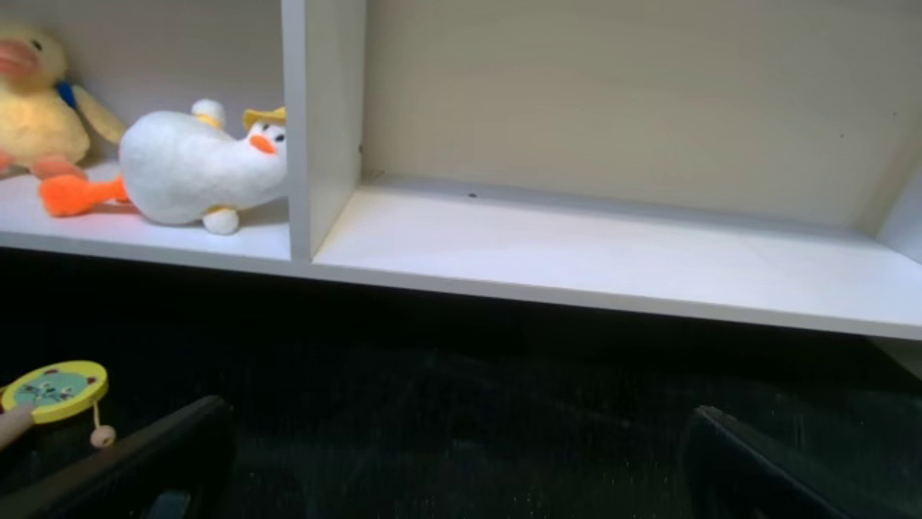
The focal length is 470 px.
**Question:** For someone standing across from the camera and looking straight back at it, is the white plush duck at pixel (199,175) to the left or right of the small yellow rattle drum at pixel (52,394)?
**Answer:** Left.

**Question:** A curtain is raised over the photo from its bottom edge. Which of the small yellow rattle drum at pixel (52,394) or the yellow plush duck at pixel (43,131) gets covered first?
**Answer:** The small yellow rattle drum.

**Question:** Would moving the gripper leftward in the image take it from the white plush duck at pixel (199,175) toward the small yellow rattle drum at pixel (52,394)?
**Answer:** Yes.

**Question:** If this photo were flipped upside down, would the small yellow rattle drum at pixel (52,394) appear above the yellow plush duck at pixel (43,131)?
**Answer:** Yes.

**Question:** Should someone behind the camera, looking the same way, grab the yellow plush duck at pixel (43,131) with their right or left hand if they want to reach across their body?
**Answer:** Right.

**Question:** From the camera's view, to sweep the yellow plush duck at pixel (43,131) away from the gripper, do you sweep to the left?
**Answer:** Yes.

